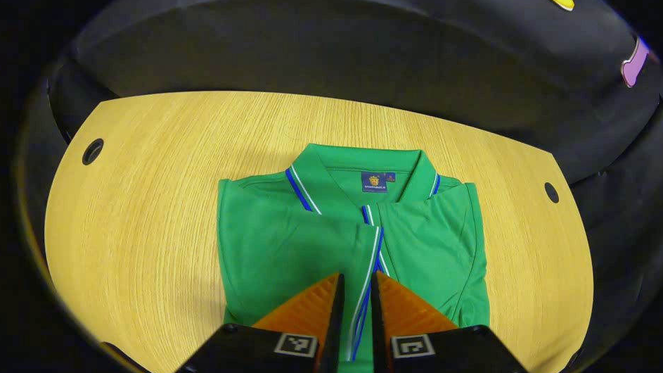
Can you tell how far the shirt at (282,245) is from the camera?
~17.4 centimeters
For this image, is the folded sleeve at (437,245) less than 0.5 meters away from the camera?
yes
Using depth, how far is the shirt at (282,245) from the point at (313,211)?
~4.3 centimeters
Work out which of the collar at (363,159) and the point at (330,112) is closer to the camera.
the collar at (363,159)
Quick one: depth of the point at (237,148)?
~22.6 centimeters
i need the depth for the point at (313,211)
~19.4 centimeters
